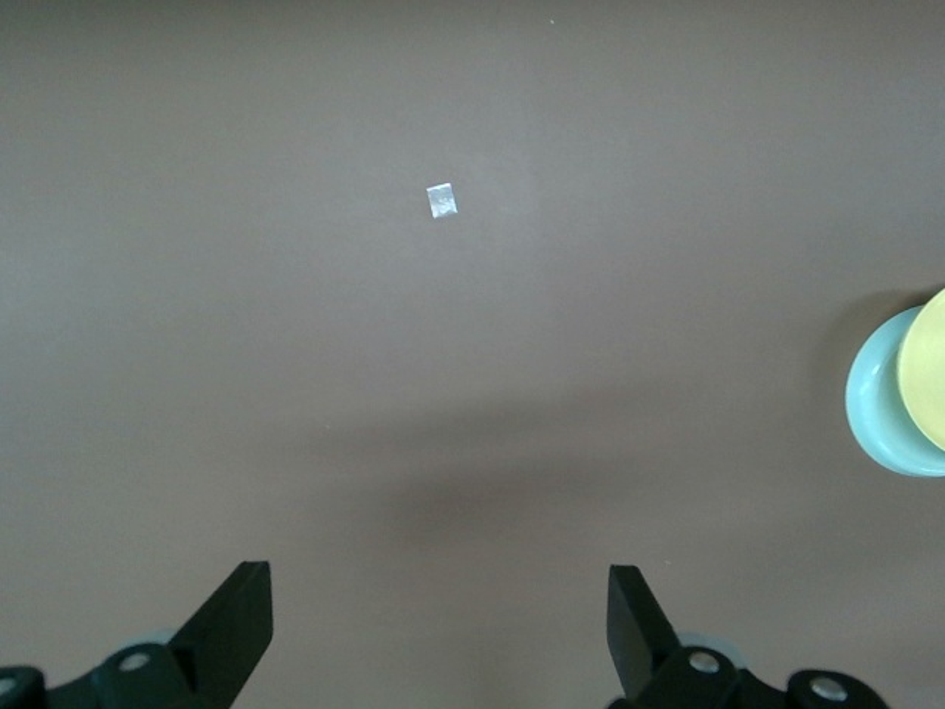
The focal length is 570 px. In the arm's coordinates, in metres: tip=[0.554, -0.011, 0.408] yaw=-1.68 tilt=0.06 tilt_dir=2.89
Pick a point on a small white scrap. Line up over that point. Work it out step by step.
Small white scrap: pixel (440, 195)
Where the gripper would land: (470, 361)
Error right in the picture ≈ -0.026 m
Error up in the picture ≈ 0.162 m
Picture right, in the arm's axes = (cos(yaw), sin(yaw)) = (cos(-1.68), sin(-1.68)) = (-0.109, -0.994)
Picture up, in the arm's axes = (-sin(yaw), cos(yaw)) = (0.994, -0.109)
Move = error right · picture right + error up · picture up = -0.026 · (-0.109, -0.994) + 0.162 · (0.994, -0.109) = (0.164, 0.008) m
New position = tip + move = (0.554, -0.011) + (0.164, 0.008) = (0.718, -0.003) m
Distance to move = √(0.164² + 0.008²) = 0.164 m
Lined up before the move (within 0.02 m)? 0.164 ≥ 0.02, so no
